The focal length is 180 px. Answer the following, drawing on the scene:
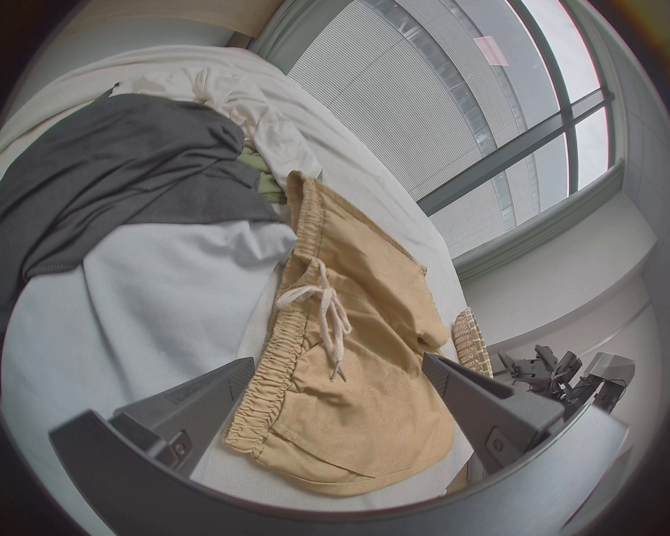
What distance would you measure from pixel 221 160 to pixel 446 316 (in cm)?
68.0

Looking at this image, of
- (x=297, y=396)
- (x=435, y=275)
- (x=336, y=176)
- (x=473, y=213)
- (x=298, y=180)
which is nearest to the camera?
(x=297, y=396)

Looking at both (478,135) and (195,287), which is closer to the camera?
(195,287)

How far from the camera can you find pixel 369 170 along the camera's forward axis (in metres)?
0.618

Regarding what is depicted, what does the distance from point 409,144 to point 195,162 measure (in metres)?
1.316

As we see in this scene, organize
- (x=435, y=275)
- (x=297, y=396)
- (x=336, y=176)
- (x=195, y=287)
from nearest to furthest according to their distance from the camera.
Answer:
1. (x=195, y=287)
2. (x=297, y=396)
3. (x=336, y=176)
4. (x=435, y=275)

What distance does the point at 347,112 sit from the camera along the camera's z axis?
34.72 inches

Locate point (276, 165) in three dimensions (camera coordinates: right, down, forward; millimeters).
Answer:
(-81, -143, 226)

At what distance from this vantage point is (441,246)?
1146 millimetres

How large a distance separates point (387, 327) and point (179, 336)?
22.1 cm

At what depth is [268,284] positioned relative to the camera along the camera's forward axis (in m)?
0.174

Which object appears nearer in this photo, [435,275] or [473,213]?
[435,275]

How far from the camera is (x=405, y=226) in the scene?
0.604 metres

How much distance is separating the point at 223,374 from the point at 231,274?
0.093 meters

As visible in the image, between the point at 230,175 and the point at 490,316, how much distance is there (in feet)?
7.324

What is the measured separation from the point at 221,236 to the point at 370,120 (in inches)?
48.14

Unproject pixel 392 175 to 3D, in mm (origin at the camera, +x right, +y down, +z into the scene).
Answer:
(356, -571, 1014)

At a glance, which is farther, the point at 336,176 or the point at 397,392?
the point at 336,176

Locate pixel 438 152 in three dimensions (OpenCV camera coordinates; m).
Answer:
(0.729, -0.812, 1.029)

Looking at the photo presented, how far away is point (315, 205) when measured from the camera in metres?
0.209

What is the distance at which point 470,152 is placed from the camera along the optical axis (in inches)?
38.52

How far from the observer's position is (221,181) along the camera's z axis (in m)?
0.142

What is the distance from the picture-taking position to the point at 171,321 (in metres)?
0.087
